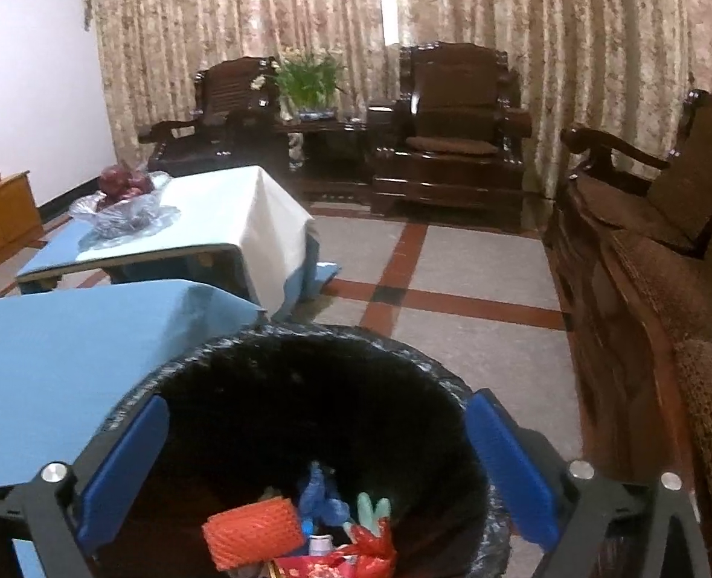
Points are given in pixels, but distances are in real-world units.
Distance between pixel (340, 119) and pixel (342, 20) please
Answer:
87 centimeters
For pixel (411, 81) and pixel (482, 289), how much farther from the camera is the first?
Answer:
74 centimeters
What's the z-distance of pixel (371, 39) from the camera?
Answer:
211 centimeters
